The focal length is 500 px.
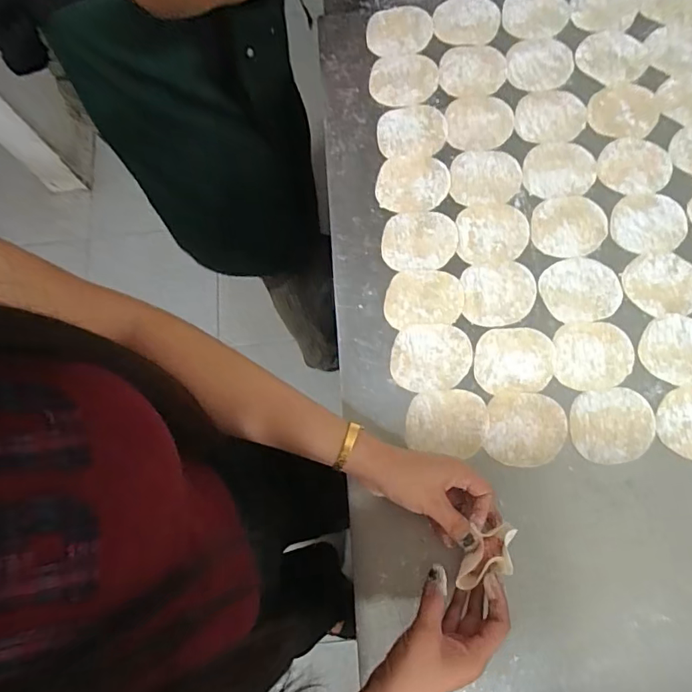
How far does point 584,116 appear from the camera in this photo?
0.608 metres

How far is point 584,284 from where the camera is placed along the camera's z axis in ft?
1.765

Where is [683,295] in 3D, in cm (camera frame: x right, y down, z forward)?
(36.5, -5.3, 51.3)

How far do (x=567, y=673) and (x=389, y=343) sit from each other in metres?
0.365

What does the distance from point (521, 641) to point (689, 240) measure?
0.463 meters

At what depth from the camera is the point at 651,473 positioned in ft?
1.485

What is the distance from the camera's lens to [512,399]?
50.3cm

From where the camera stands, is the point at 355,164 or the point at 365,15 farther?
the point at 365,15

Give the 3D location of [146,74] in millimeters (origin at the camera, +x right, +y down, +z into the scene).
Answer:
(-218, -298, 641)

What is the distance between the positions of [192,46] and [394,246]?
31.3 centimetres

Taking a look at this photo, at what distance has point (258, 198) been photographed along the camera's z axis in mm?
806

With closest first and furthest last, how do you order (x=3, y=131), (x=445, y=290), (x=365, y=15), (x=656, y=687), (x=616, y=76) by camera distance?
1. (x=656, y=687)
2. (x=445, y=290)
3. (x=616, y=76)
4. (x=365, y=15)
5. (x=3, y=131)

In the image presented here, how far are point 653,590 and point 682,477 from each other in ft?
0.370

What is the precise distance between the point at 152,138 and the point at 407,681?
70.4cm

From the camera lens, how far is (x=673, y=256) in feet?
1.746

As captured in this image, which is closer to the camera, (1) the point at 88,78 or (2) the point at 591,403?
(2) the point at 591,403

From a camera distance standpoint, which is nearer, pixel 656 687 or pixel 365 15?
pixel 656 687

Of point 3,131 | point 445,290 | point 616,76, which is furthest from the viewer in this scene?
point 3,131

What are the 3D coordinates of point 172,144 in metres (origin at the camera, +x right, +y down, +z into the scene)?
(-0.221, -0.257, 0.733)

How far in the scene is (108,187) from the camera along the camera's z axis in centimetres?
166.2

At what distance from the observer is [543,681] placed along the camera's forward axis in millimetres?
407

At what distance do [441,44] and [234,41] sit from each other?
0.250m

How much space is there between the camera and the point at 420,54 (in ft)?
2.207
